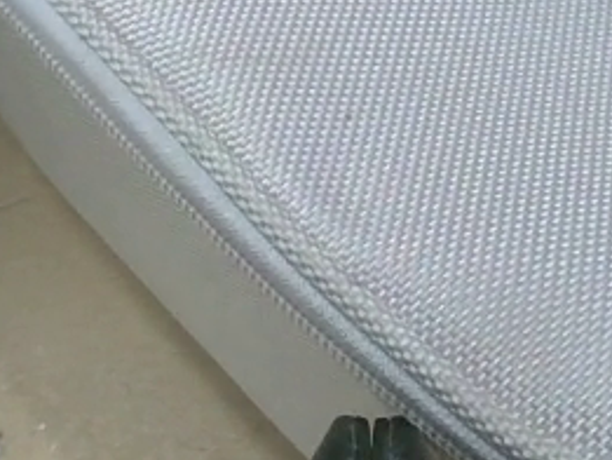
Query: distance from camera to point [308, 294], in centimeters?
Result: 13.8 centimeters.
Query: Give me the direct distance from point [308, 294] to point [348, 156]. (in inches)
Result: 0.9 inches.
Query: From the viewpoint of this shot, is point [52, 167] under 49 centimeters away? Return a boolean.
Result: True
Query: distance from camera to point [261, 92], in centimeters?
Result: 15.3 centimeters.
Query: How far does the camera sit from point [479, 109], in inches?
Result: 5.9 inches.
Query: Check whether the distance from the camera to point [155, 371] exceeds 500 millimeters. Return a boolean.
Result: False
